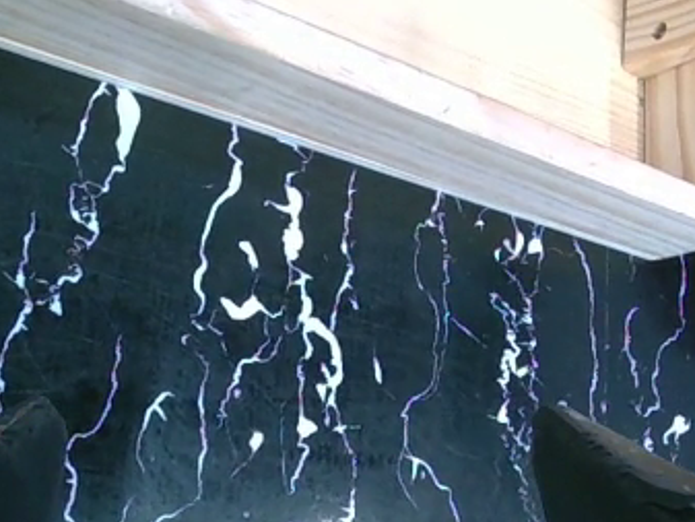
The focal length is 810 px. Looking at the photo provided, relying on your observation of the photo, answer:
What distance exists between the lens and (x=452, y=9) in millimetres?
370

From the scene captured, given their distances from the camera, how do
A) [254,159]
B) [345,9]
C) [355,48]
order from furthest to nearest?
1. [345,9]
2. [254,159]
3. [355,48]

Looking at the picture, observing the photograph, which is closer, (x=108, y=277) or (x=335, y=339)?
(x=108, y=277)

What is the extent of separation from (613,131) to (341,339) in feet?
0.64

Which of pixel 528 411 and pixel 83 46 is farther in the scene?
pixel 528 411

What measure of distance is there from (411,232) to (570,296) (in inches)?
3.69

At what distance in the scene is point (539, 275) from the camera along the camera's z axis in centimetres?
37.5

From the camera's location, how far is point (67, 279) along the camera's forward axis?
0.26 m

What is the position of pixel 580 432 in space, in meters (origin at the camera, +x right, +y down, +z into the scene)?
(0.037, 0.027, 0.127)

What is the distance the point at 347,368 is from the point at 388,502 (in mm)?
55

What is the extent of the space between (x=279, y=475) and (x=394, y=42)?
0.612 feet

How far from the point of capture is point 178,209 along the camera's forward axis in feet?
0.94

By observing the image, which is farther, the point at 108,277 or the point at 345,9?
the point at 345,9

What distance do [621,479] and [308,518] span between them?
0.648ft

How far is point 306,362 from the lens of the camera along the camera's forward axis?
30.1 cm

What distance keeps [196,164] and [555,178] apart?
0.14m

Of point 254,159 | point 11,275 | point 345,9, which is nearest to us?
point 11,275

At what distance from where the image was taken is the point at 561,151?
1.054 ft

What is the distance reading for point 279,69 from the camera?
0.27m

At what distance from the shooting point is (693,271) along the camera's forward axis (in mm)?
438

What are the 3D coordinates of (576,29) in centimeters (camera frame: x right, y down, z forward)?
(11.4, -11.5, 41.4)

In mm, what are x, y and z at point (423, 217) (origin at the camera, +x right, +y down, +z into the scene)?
(32, -18, 345)

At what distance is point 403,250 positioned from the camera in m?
0.34
